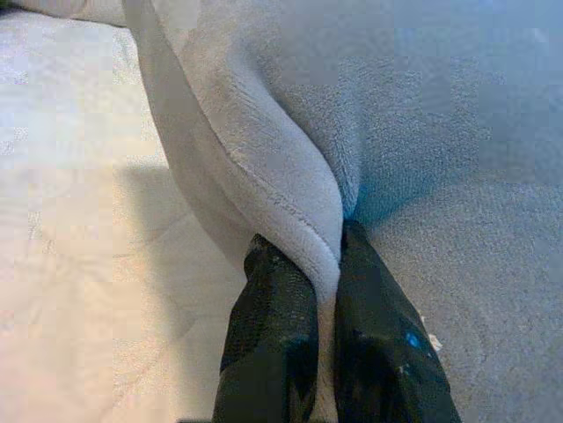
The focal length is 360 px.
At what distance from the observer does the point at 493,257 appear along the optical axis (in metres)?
0.088

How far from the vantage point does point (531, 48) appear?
85 millimetres

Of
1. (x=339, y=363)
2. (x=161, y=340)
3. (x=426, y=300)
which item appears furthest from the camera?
(x=161, y=340)

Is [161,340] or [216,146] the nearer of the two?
[216,146]

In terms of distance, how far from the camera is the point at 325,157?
3.27 inches

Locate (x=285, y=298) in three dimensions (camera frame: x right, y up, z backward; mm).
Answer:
(0, -15, -63)

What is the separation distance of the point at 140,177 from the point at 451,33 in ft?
1.274

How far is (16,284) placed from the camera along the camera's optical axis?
0.934 ft

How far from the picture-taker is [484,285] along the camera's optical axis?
86 mm

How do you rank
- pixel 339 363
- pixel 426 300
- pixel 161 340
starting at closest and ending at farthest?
pixel 339 363 < pixel 426 300 < pixel 161 340

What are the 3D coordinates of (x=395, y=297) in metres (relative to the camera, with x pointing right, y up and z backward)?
(0.020, -0.016, -0.065)

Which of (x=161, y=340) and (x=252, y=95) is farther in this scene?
(x=161, y=340)

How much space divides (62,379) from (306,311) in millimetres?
252

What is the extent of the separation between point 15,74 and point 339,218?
66.7 centimetres

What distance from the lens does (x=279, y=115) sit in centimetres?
7.8

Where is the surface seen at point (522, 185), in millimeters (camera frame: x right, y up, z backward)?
(60, 7, -90)

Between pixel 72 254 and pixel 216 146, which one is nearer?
pixel 216 146

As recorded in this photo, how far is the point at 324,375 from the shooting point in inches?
2.77

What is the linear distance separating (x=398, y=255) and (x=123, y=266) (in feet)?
0.932

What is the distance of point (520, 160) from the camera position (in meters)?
0.089

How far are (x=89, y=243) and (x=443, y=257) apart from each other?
1.067 ft

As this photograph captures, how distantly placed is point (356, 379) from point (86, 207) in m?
0.371

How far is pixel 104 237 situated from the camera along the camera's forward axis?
1.106ft
